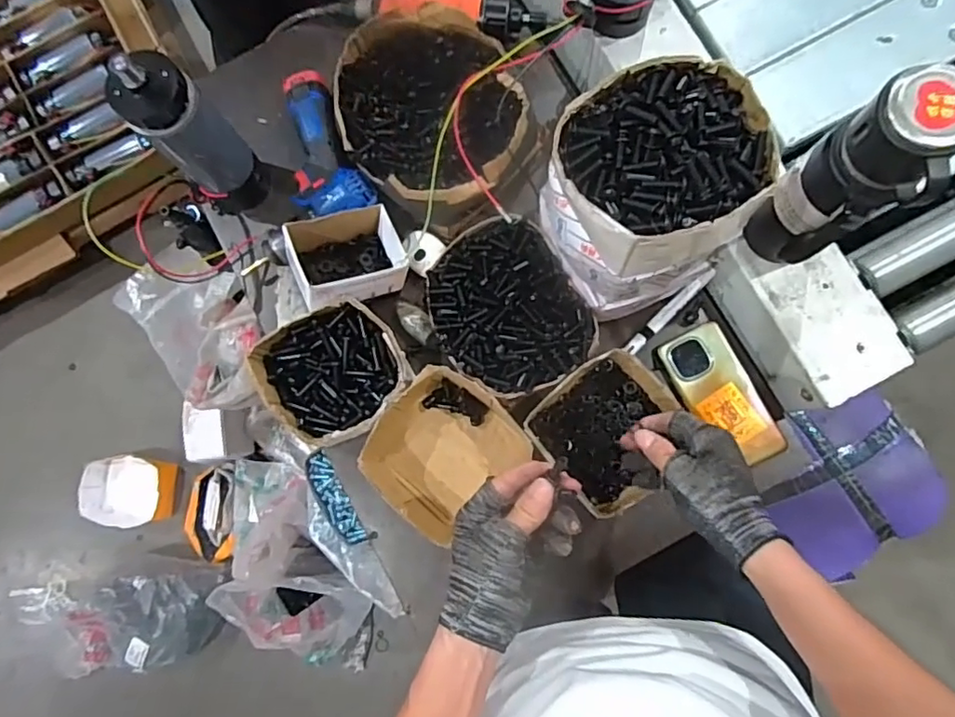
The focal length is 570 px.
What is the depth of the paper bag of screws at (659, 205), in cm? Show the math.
Edge pixels: (549, 240), (766, 110)
Real span across the view ≈ 23.6 cm
Span in pixels = √((766 - 549)² + (240 - 110)²) = 253 px
Distance = focal length × real span / span in pixels = 570 × 23.6 / 253 = 53.2 cm
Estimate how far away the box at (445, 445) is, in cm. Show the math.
Edge pixels: (494, 396), (388, 505)
Real span across the view ≈ 17.0 cm
Span in pixels = √((494 - 388)² + (505 - 396)²) = 152 px
Distance = focal length × real span / span in pixels = 570 × 17.0 / 152 = 63.8 cm
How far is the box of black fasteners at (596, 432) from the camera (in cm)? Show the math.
Edge pixels: (568, 376), (659, 488)
Real span across the view ≈ 15.6 cm
Span in pixels = √((659 - 568)² + (488 - 376)²) = 144 px
Distance = focal length × real span / span in pixels = 570 × 15.6 / 144 = 61.8 cm
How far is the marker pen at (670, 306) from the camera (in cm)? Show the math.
Edge pixels: (628, 352), (714, 266)
Real span across the view ≈ 14.0 cm
Span in pixels = √((714 - 628)² + (352 - 266)²) = 122 px
Distance = focal length × real span / span in pixels = 570 × 14.0 / 122 = 65.4 cm
